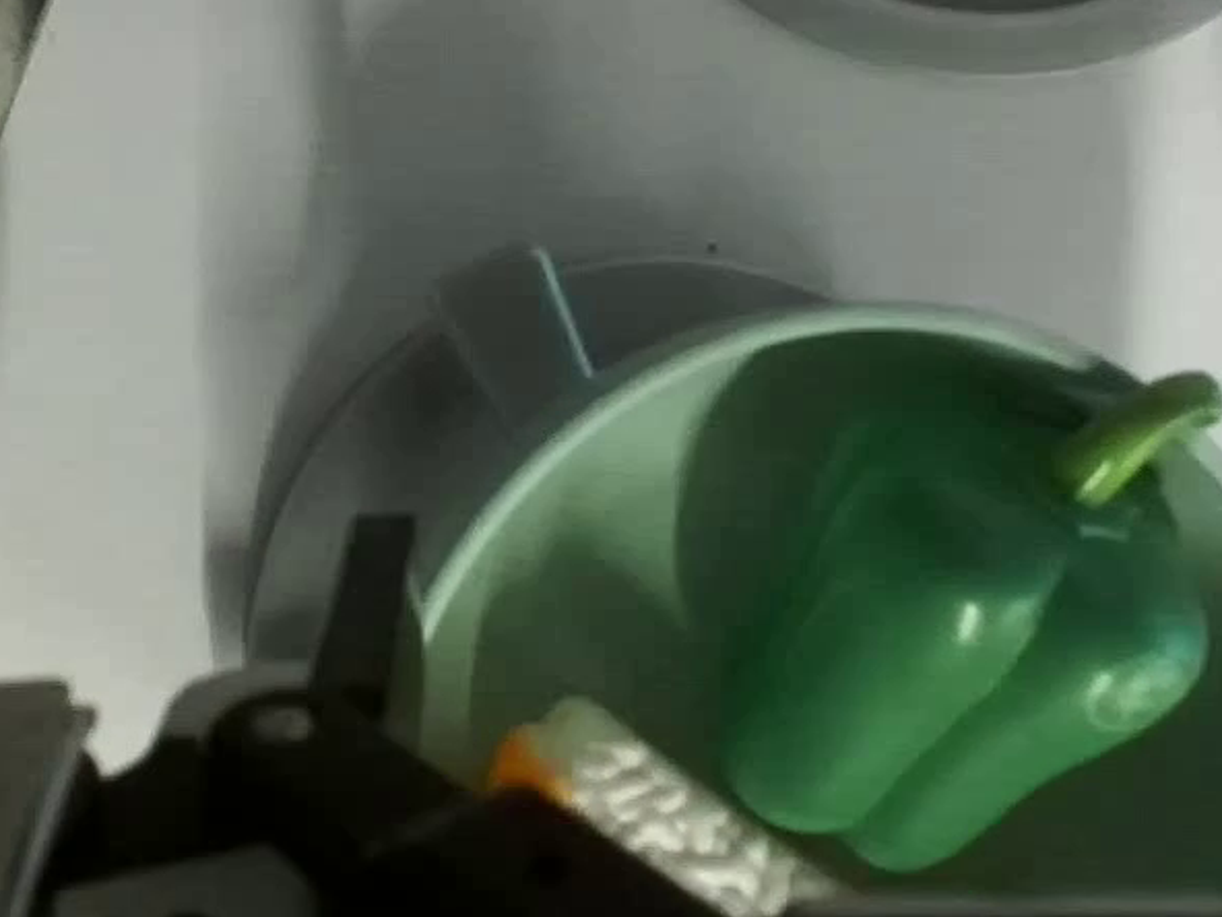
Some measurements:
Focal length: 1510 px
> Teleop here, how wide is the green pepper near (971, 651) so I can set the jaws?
Around 48 mm.
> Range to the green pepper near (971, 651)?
Around 162 mm.
